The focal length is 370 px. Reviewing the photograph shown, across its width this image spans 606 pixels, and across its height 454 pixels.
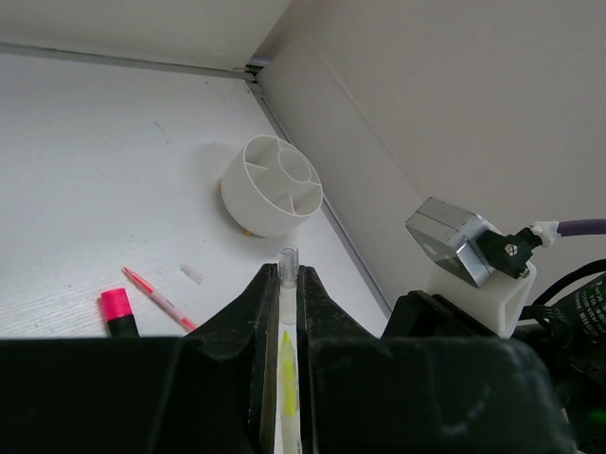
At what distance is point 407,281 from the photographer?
2.468ft

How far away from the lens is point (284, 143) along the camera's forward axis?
59.4 cm

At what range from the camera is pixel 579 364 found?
20.7 cm

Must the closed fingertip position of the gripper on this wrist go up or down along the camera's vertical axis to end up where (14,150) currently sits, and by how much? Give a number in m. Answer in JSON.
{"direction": "up", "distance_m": 0.111}

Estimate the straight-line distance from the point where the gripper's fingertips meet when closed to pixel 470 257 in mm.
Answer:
96

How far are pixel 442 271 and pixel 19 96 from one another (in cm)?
53.8

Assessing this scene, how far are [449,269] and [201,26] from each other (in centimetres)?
63.7

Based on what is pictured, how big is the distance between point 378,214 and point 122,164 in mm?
483

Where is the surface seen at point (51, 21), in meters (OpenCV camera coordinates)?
(-0.349, -0.290, 0.504)

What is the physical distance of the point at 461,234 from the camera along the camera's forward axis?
0.182 m

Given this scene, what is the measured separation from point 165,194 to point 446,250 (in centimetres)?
44.0

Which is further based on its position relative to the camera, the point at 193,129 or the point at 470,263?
the point at 193,129

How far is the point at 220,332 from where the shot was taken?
0.266 ft

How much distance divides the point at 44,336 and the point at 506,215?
66.9cm

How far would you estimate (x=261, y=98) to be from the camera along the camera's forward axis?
841 millimetres

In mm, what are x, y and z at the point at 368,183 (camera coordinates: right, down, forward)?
(131, -103, 770)

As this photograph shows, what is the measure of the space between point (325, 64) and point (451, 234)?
70.0 centimetres

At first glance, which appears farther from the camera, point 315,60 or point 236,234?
point 315,60

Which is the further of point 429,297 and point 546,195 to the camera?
point 546,195

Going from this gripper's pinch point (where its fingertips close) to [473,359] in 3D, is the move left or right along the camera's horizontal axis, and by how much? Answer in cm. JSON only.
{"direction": "right", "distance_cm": 2.1}

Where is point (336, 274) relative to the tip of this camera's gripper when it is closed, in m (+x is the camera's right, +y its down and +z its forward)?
(0.063, 0.062, 0.536)

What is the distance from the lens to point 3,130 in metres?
0.428

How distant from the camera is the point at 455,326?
19.6 cm

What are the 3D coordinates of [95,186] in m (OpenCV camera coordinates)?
(-0.267, -0.058, 0.467)

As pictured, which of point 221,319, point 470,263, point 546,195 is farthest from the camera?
point 546,195

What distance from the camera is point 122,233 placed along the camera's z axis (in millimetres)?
462

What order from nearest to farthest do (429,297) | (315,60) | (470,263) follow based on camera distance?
(470,263) → (429,297) → (315,60)
